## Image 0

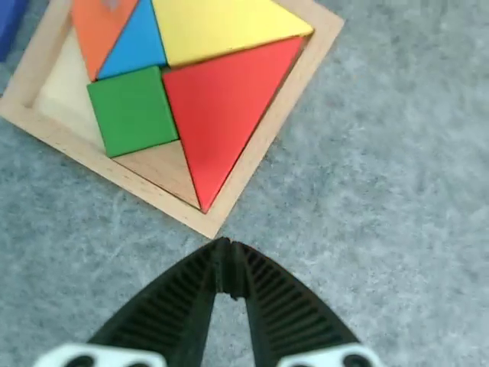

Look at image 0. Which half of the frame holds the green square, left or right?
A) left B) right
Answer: A
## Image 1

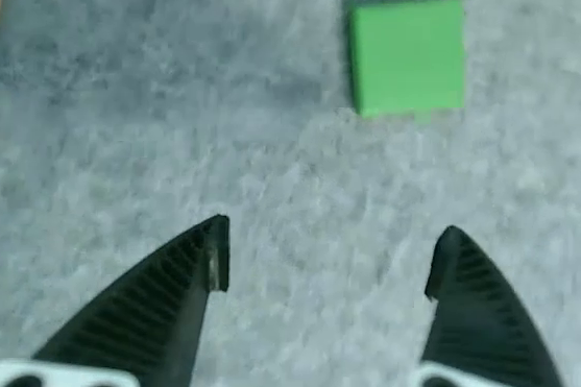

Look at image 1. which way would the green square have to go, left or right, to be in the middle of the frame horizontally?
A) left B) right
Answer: A
